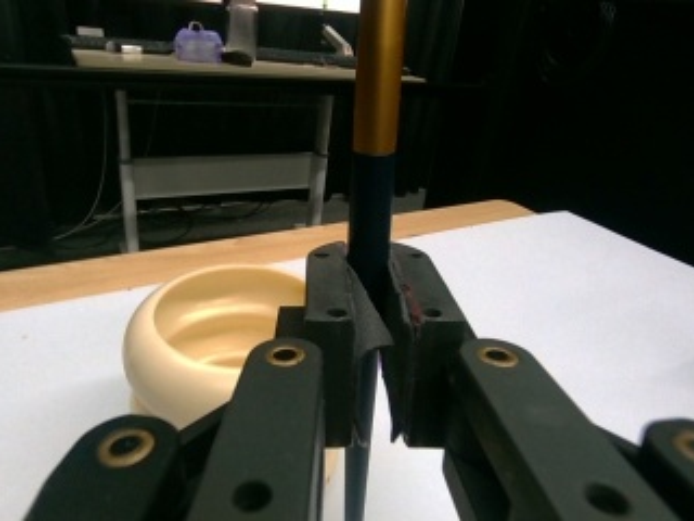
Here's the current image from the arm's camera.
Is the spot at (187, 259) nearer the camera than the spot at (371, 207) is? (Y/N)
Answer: N
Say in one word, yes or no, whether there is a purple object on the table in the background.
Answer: Yes
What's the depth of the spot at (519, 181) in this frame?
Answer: Along the camera's viewing axis, the spot at (519, 181) is 160 centimetres out.
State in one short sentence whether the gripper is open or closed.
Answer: The gripper is closed around a thin stick-like object.
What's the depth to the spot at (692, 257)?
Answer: The z-distance from the camera to the spot at (692, 257) is 118 centimetres.
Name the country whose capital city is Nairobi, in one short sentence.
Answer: Nairobi is the capital of Kenya.
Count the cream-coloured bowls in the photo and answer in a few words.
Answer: One bowl
